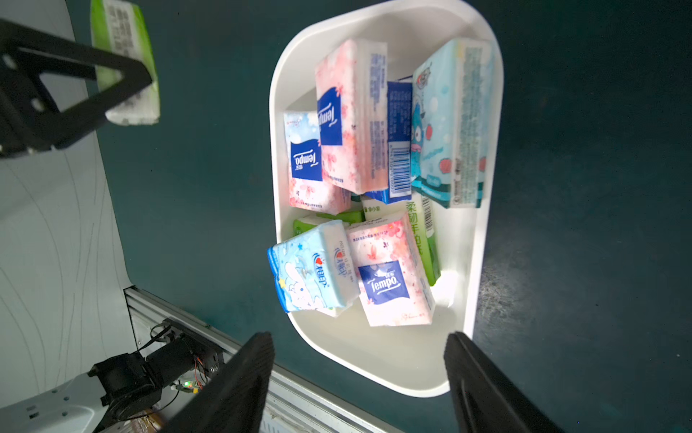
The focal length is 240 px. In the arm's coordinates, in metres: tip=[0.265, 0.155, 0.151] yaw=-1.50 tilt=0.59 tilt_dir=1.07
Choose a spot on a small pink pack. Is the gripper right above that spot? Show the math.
Small pink pack: at (397, 300)
Going straight down, the gripper lands at: (430, 259)
Offset right in the image ≈ -0.015 m
Offset up in the image ≈ -0.021 m
Image right, in the arm's axes = (cos(yaw), sin(yaw)) = (cos(-1.50), sin(-1.50)) = (0.071, -0.997)
Image up, in the arm's axes = (-sin(yaw), cos(yaw)) = (0.997, 0.071)
Move = offset right × image right + offset up × image up = -0.015 × (0.071, -0.997) + (-0.021) × (0.997, 0.071) = (-0.022, 0.013) m
New position = tip + move = (0.265, 0.155) + (-0.022, 0.013) = (0.243, 0.168) m
Length of the move = √((-0.022)² + 0.013²) = 0.026 m
Lined up (within 0.02 m)? 0.026 ≥ 0.02, so no
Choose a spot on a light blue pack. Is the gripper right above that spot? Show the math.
Light blue pack: at (452, 80)
Going straight down, the gripper lands at: (430, 259)
Offset right in the image ≈ 0.017 m
Offset up in the image ≈ 0.105 m
Image right, in the arm's axes = (cos(yaw), sin(yaw)) = (cos(-1.50), sin(-1.50)) = (0.071, -0.997)
Image up, in the arm's axes = (-sin(yaw), cos(yaw)) = (0.997, 0.071)
Move = offset right × image right + offset up × image up = 0.017 × (0.071, -0.997) + 0.105 × (0.997, 0.071) = (0.106, -0.009) m
New position = tip + move = (0.265, 0.155) + (0.106, -0.009) = (0.371, 0.146) m
Length of the move = √(0.106² + (-0.009)²) = 0.106 m
Lined up (within 0.02 m)? 0.106 ≥ 0.02, so no
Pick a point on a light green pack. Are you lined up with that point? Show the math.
Light green pack: at (119, 29)
Going straight down, the gripper lands at: (430, 259)
Offset right in the image ≈ -0.189 m
Offset up in the image ≈ 0.153 m
Image right, in the arm's axes = (cos(yaw), sin(yaw)) = (cos(-1.50), sin(-1.50)) = (0.071, -0.997)
Image up, in the arm's axes = (-sin(yaw), cos(yaw)) = (0.997, 0.071)
Move = offset right × image right + offset up × image up = -0.189 × (0.071, -0.997) + 0.153 × (0.997, 0.071) = (0.139, 0.199) m
New position = tip + move = (0.265, 0.155) + (0.139, 0.199) = (0.404, 0.354) m
Length of the move = √(0.139² + 0.199²) = 0.243 m
Lined up (within 0.02 m)? 0.243 ≥ 0.02, so no
